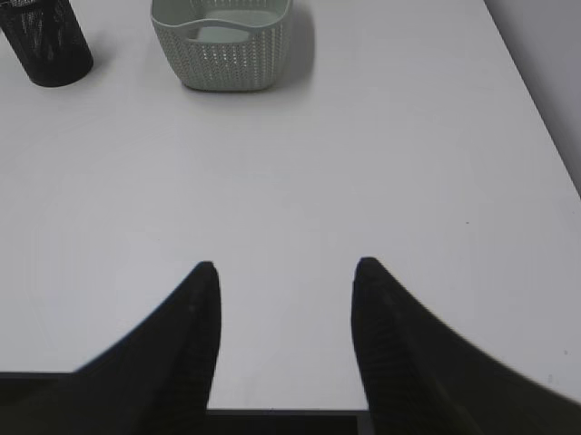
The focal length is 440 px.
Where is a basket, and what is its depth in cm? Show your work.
Location: (221, 44)
Edge pixels: (162, 45), (288, 45)
Span in pixels = 288 - 162 = 126 px
Real span ≈ 13.4 cm
Distance = focal length × real span / span in pixels = 440 × 13.4 / 126 = 46.8 cm
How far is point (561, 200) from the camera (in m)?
0.403
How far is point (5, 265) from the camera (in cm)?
37.2
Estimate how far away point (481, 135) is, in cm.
45.7
